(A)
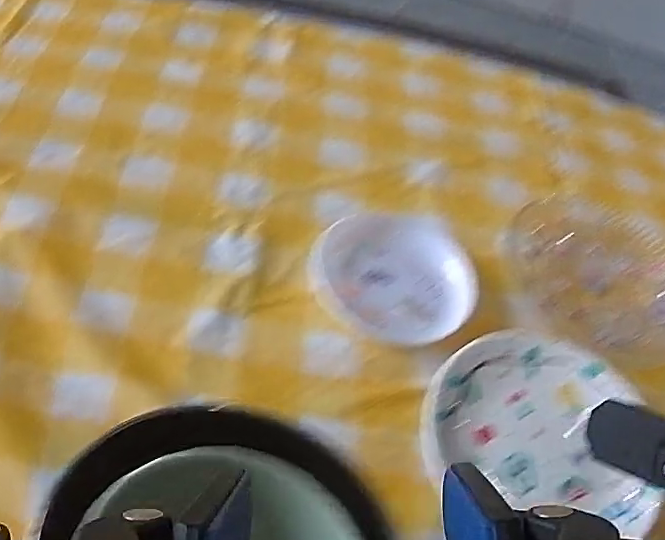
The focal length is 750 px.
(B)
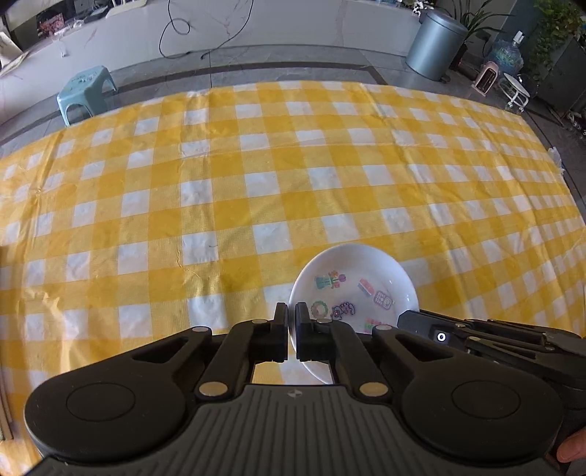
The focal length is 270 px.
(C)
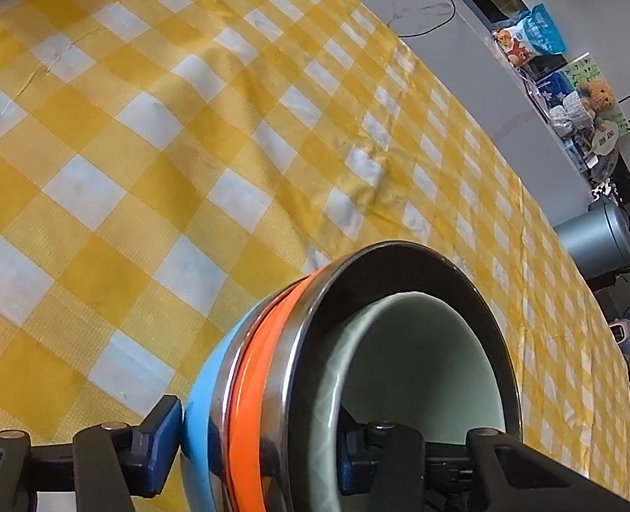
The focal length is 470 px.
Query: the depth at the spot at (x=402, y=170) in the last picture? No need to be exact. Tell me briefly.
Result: The spot at (x=402, y=170) in the last picture sits about 376 millimeters away.
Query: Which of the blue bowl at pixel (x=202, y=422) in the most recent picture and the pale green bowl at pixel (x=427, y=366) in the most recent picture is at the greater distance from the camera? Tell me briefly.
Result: Probably the pale green bowl.
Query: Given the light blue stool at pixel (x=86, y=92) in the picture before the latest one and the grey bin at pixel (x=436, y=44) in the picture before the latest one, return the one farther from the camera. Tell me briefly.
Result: Farther: the grey bin
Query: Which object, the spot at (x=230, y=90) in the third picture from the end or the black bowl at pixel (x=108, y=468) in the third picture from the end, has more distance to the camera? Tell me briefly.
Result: the spot at (x=230, y=90) in the third picture from the end
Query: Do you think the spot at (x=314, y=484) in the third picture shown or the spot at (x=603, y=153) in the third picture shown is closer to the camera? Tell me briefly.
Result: The spot at (x=314, y=484) in the third picture shown sits closer.
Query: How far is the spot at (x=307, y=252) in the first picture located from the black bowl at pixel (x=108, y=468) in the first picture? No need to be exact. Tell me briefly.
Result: About 237 millimeters.
